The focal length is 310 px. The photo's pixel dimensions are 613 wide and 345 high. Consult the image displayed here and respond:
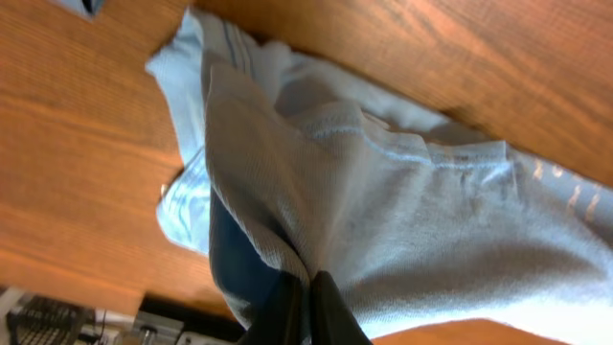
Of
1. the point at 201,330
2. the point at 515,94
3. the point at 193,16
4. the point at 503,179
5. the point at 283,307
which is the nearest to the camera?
the point at 283,307

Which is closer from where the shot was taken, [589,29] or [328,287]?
[328,287]

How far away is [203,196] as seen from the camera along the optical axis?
0.237 meters

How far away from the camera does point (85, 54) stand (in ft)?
0.622

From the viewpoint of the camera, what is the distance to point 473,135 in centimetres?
21.2

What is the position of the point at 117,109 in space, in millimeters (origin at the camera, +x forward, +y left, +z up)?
(211, 130, 44)

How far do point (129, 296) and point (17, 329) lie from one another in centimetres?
178.6

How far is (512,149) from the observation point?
0.218m

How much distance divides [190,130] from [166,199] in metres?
0.065

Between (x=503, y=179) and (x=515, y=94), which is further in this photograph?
(x=503, y=179)

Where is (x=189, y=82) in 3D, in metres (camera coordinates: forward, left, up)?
(0.194, 0.074, 0.057)

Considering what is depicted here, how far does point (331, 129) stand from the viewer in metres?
0.189

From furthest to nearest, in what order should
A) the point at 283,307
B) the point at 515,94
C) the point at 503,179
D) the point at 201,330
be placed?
1. the point at 201,330
2. the point at 503,179
3. the point at 515,94
4. the point at 283,307

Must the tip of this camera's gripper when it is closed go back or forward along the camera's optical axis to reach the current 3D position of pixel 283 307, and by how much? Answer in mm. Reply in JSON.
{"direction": "back", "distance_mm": 27}

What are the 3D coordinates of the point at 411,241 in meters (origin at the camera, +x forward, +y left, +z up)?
(0.223, -0.074, -0.048)

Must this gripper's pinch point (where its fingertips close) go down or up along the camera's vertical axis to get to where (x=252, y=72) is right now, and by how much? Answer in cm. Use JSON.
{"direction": "up", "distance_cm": 9.4}

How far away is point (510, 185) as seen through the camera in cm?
22.5

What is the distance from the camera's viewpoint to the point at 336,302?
7.1 cm

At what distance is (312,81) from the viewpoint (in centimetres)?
19.2

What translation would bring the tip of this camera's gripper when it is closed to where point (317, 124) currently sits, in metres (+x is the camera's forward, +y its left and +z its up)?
(0.094, -0.007, 0.064)

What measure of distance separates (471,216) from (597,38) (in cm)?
12.8

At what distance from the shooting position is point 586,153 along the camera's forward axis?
22.0cm

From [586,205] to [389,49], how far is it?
201 millimetres

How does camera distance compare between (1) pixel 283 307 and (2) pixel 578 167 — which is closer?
(1) pixel 283 307

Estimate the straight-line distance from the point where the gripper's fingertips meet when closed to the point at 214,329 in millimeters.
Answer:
305

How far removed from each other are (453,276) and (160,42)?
0.253 meters

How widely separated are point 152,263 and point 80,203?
0.087m
